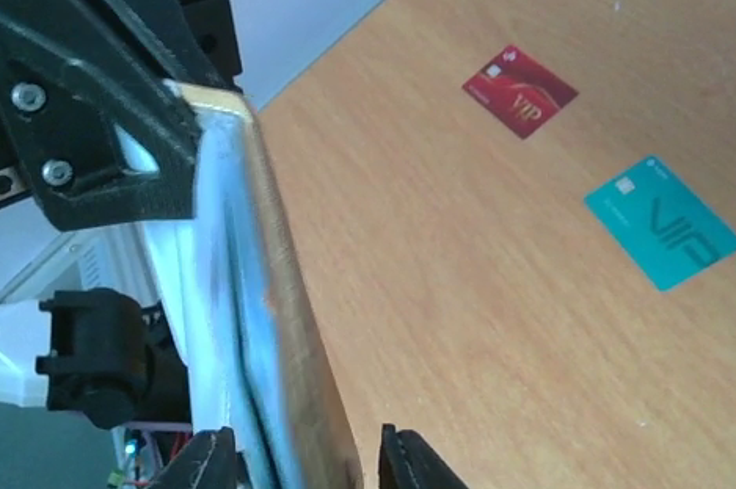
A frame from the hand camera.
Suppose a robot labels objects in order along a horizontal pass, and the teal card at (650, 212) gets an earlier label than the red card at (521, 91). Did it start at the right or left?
Right
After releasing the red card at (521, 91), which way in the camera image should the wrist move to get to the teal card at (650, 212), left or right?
Right
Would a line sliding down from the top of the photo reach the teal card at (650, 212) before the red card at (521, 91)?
No
